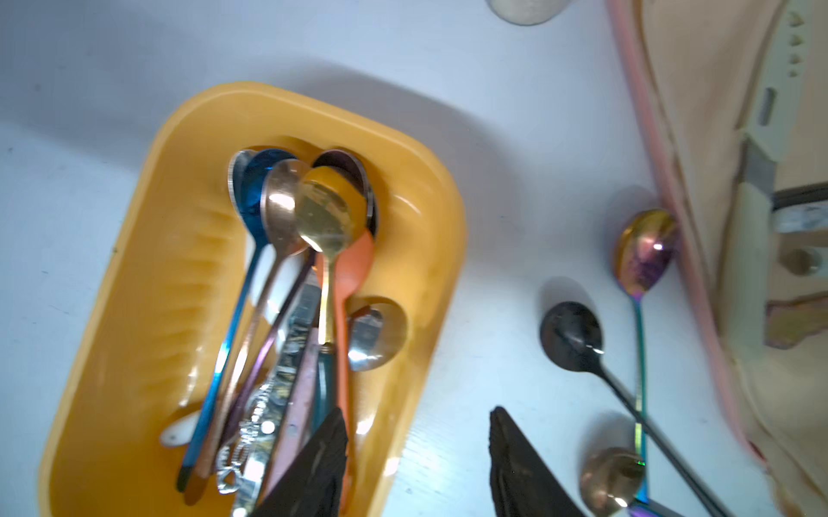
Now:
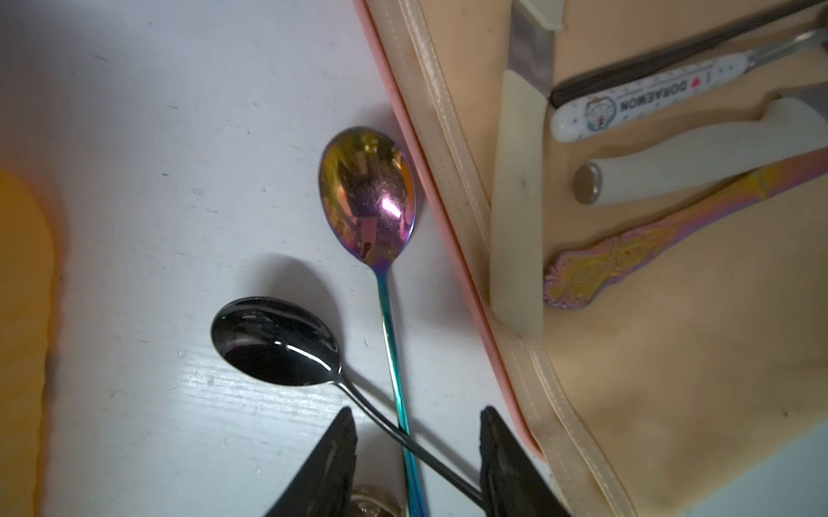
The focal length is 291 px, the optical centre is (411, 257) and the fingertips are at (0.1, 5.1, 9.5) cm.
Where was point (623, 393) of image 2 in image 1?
[818, 420]
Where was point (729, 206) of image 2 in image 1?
out of view
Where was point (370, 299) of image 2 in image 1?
[625, 319]
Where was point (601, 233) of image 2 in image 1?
[801, 297]
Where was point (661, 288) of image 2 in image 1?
out of view
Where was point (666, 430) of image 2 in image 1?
out of view
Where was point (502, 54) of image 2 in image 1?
[736, 172]
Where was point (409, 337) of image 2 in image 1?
[650, 350]
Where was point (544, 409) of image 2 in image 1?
[751, 420]
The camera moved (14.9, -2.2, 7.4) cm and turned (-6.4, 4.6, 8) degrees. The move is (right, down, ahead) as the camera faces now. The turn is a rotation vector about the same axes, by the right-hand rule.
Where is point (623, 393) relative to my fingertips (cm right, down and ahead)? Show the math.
In image 1: (818, 420)
Lens distortion: small
Corrected for the turn = (818, 420) rotated by (6.4, -4.6, -8) degrees = (755, 319)
Parallax in x = 755 - 623 = 132 px
Pixels from centre = 755 - 411 = 344 px
Depth = (focal length · move right - pixels from centre · move ahead) / parallax = (291 · 14.9 - 344 · 7.4) / 132 = (4335.9 - 2545.6) / 132 = 1790.3 / 132 = 13.6 cm
Right of the camera ≈ 9.9 cm
Down from the camera ≈ 6.0 cm
Offset = (right, down, depth) - fingertips = (9.9, 6.0, 13.6) - (0.1, 5.1, 9.5) = (9.8, 0.9, 4.1) cm
Between the fingers? no
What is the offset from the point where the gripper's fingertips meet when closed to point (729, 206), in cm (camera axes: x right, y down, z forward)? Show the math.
In image 1: out of view, so can't triangulate
Depth by eye ≈ 12.8 cm
Right of the camera ≈ 14.1 cm
Down from the camera ≈ -2.1 cm
Offset = (right, down, depth) - fingertips = (14.1, -2.1, 12.8) - (0.1, 5.1, 9.5) = (14.0, -7.2, 3.3) cm
Between the fingers? no
